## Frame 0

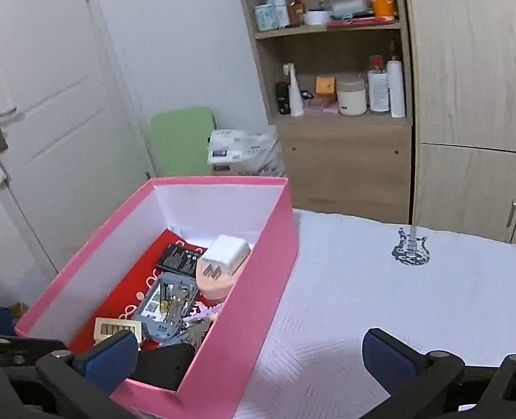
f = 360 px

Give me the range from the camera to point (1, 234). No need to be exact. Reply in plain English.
I'd say 111 cm.
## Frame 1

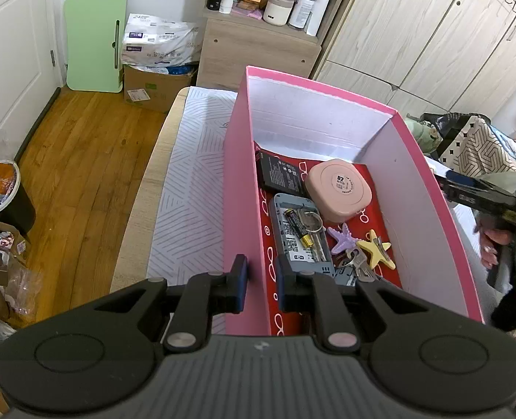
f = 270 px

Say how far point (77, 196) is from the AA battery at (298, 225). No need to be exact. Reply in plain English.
Estimated: 104 cm.
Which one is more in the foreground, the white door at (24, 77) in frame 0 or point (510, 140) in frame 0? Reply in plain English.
The nearer one is point (510, 140) in frame 0.
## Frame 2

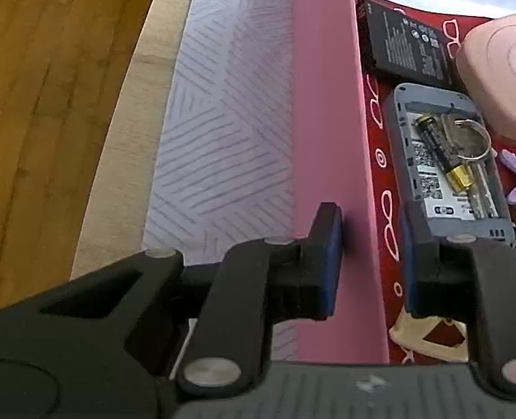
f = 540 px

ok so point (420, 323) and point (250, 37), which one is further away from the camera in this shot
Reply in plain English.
Point (250, 37), I'd say.
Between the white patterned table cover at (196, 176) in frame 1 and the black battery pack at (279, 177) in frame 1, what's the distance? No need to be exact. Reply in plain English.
It comes to 9 cm.
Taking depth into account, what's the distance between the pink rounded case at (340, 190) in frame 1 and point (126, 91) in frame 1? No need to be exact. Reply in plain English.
Straight line: 131 cm.
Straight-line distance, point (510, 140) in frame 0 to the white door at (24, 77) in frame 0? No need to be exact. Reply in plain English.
174 cm or so.
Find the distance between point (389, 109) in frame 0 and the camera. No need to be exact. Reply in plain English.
Approximately 110 cm.
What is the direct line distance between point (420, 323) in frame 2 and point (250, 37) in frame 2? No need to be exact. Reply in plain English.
About 18 cm, straight-line.
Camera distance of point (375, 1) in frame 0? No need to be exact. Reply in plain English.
94 cm, roughly.
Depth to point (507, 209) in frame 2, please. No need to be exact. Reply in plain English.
About 26 cm.
